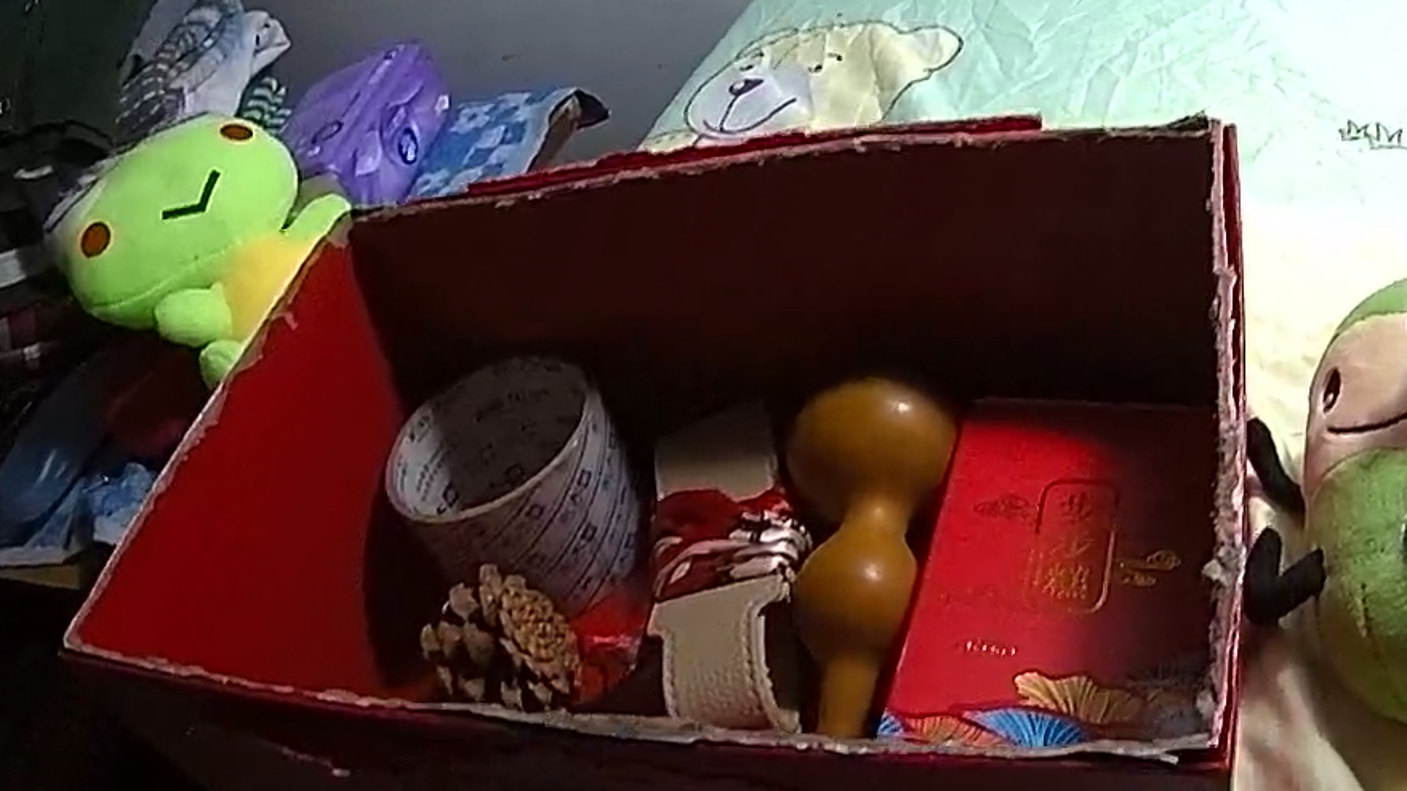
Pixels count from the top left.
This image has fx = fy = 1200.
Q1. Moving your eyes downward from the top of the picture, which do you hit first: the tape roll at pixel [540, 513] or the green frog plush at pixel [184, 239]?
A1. the green frog plush

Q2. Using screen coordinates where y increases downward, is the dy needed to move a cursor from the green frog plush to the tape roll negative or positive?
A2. positive

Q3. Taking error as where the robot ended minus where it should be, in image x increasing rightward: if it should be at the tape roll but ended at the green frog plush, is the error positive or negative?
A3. negative

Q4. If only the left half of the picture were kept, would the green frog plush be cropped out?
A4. no

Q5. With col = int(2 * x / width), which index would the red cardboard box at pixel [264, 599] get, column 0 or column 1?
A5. column 0

